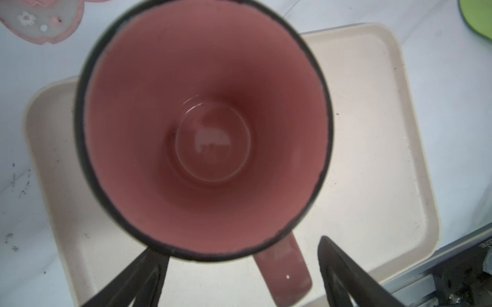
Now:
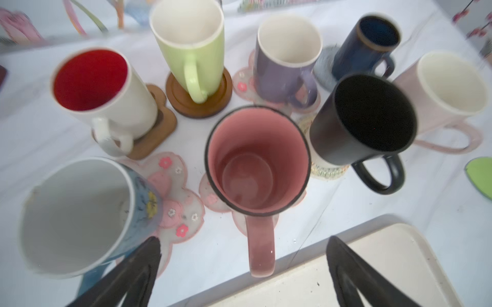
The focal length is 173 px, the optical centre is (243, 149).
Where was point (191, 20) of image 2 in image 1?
out of view
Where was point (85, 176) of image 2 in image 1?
out of view
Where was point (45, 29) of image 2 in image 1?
out of view
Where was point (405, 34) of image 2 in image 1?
out of view
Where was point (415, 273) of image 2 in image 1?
[378, 81]
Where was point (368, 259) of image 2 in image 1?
[334, 61]
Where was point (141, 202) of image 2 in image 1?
out of view
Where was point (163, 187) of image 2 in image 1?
out of view
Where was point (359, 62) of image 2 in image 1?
out of view
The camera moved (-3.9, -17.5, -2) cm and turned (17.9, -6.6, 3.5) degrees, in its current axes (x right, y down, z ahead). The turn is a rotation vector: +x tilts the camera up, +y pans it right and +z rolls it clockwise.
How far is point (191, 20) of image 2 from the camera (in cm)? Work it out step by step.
Match in image 1: out of view, so can't triangulate
Depth ≈ 21.8 cm
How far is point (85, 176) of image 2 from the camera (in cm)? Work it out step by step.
Match in image 1: out of view, so can't triangulate
Depth ≈ 15.0 cm
